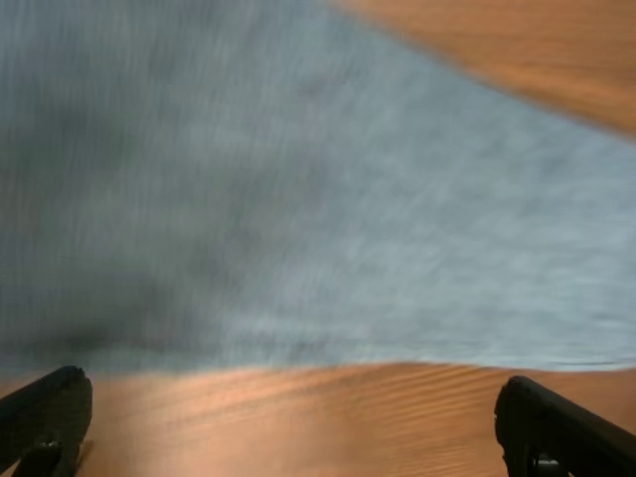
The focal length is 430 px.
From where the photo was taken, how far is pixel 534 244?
11.87 inches

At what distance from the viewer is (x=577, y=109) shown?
27.2 cm

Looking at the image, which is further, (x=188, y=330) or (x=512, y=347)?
(x=512, y=347)

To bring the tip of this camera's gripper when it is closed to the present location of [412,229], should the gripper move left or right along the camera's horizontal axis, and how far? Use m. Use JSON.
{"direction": "right", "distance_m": 0.063}

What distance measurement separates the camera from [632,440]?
67 mm

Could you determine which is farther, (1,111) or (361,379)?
(361,379)

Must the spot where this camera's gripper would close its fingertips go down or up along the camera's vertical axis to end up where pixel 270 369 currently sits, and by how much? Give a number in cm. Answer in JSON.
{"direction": "down", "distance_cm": 4.9}

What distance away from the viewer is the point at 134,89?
0.636 ft

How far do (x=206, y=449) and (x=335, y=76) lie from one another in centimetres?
24.6

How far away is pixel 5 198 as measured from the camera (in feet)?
0.634

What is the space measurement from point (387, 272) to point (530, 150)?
0.117 m

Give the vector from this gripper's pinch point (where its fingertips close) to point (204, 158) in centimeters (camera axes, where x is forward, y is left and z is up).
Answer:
(11.9, 5.2, 7.4)

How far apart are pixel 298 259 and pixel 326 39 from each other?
118 millimetres

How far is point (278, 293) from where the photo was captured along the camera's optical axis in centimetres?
25.5

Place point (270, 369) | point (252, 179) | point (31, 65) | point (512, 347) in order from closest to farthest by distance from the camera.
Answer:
point (31, 65), point (252, 179), point (270, 369), point (512, 347)

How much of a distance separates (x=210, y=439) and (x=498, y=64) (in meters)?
0.289

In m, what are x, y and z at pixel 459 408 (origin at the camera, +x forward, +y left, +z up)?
(0.339, -0.110, -0.133)

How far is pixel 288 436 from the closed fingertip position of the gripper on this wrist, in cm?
22.8

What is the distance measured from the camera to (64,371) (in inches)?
3.37

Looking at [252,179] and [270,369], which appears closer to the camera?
[252,179]

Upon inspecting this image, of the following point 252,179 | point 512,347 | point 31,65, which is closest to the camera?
point 31,65

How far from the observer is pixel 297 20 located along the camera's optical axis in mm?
205

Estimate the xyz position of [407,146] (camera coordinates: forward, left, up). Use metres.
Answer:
(0.246, -0.050, 0.052)

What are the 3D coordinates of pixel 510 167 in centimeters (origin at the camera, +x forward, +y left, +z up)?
(27.3, -11.9, 4.4)

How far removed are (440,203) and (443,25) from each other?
9.8 centimetres

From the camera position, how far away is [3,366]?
0.722 ft
